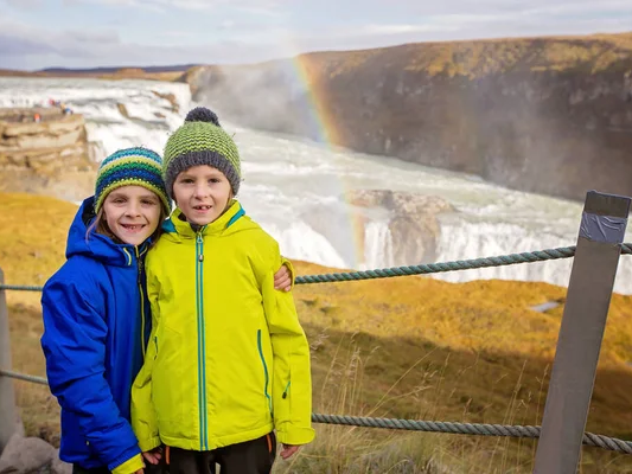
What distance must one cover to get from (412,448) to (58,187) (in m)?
19.2

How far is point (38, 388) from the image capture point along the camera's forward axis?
254 inches

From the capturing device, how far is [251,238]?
1719mm

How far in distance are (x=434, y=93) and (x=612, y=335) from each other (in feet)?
106

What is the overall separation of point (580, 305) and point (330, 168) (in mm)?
28018

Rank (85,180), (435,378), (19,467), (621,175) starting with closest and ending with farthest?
(19,467)
(435,378)
(85,180)
(621,175)

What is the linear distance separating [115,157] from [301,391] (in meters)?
0.85

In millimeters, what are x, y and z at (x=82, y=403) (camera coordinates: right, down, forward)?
(-591, 421, 1555)

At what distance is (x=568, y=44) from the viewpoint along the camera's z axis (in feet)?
129

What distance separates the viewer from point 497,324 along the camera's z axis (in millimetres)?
12379

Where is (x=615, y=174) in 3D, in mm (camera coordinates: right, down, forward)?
(14941, -3101, 30611)

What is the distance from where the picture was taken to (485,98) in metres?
39.1

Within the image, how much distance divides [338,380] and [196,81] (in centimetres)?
5355

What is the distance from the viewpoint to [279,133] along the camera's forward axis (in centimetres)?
4850

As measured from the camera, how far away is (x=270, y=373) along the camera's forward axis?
5.66 feet

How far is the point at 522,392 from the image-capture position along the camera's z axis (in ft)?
30.6

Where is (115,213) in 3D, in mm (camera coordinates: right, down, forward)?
(-558, -64, 1713)

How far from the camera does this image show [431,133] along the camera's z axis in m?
40.1

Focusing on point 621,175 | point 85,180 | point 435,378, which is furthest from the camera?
point 621,175

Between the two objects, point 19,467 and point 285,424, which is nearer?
point 285,424

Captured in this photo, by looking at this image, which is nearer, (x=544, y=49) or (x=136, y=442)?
(x=136, y=442)

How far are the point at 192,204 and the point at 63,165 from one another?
2045cm

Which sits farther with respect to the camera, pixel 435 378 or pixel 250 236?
pixel 435 378
